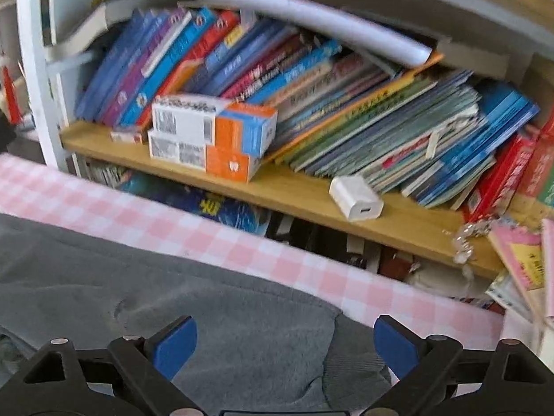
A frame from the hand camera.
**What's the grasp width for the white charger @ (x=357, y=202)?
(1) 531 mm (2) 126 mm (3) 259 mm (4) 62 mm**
(4)

